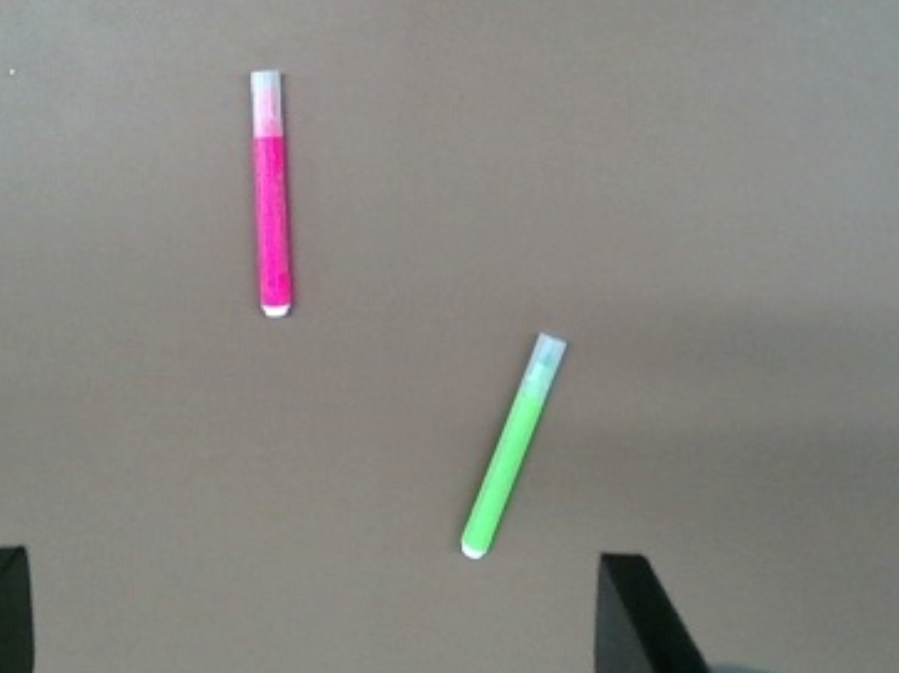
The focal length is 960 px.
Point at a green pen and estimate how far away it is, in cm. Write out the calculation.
Position in the image: (550, 348)
Opposite edges: (470, 557), (553, 336)
Size in the image = √((553 − 470)² + (557 − 336)²) = 236 px
Real size ≈ 13.3 cm
Distance from the camera = focal length × real size ÷ size in the image = 960 × 13.3 ÷ 236 = 54.1 cm
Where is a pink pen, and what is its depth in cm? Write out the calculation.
Position in the image: (264, 85)
Opposite edges: (264, 70), (277, 316)
Size in the image = √((277 − 264)² + (316 − 70)²) = 246 px
Real size ≈ 13.3 cm
Distance from the camera = focal length × real size ÷ size in the image = 960 × 13.3 ÷ 246 = 51.9 cm
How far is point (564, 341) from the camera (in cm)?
52.8
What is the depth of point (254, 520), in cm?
54.5
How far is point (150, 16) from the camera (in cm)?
51.6
